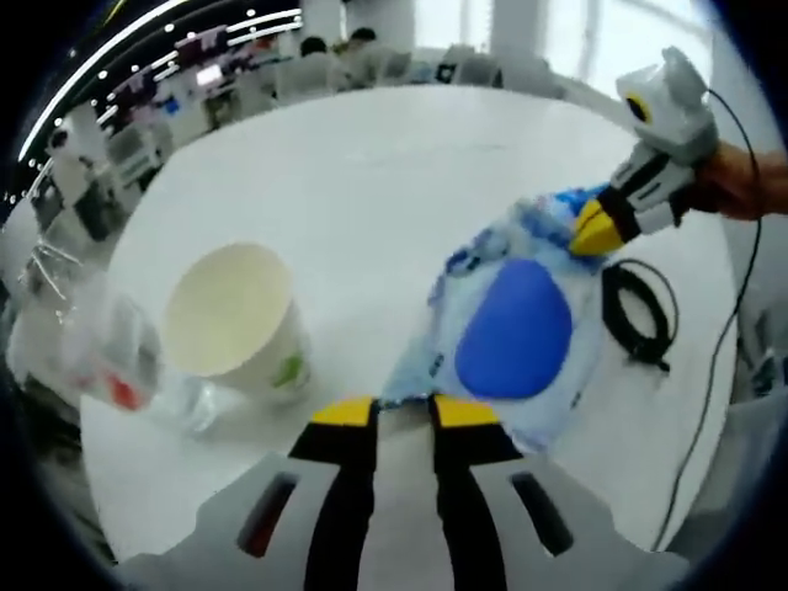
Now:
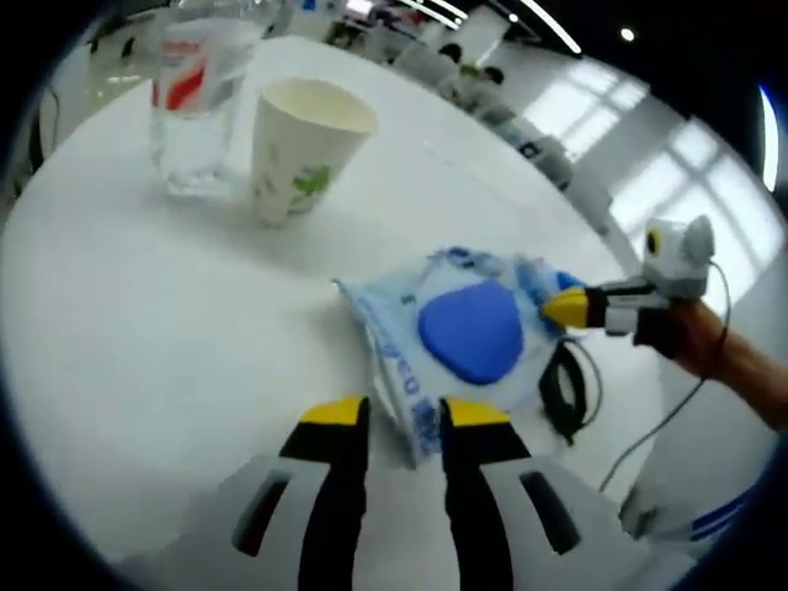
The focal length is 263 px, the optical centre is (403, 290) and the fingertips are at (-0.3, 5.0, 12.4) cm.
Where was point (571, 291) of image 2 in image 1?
[587, 210]
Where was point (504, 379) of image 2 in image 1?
[565, 362]
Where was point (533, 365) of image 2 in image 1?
[590, 317]
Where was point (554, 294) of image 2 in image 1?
[574, 226]
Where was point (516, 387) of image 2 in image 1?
[580, 358]
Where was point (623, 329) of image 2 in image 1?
[662, 224]
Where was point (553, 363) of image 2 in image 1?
[609, 297]
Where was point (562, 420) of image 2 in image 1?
[648, 351]
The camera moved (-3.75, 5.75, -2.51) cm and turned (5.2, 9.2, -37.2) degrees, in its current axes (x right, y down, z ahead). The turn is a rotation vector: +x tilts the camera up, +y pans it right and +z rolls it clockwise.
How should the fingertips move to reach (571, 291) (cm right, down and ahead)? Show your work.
Same point in image 1: (587, 210)
Lens distortion: too large to triangulate
Depth: about 21.7 cm
Right of the camera: about 16.4 cm
Down from the camera: about 0.1 cm
From the fingertips = (right, down, depth) - fingertips = (16.4, 0.1, 21.7) - (-0.3, 5.0, 12.4) = (16.7, -4.9, 9.3) cm
Between the fingers? no
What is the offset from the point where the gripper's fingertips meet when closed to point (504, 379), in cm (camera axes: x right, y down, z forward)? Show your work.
Same point in image 1: (565, 362)
Lens distortion: too large to triangulate
Depth: about 17.3 cm
Right of the camera: about 7.4 cm
Down from the camera: about 6.5 cm
From the fingertips = (right, down, depth) - fingertips = (7.4, 6.5, 17.3) - (-0.3, 5.0, 12.4) = (7.7, 1.5, 4.9) cm
Between the fingers? no
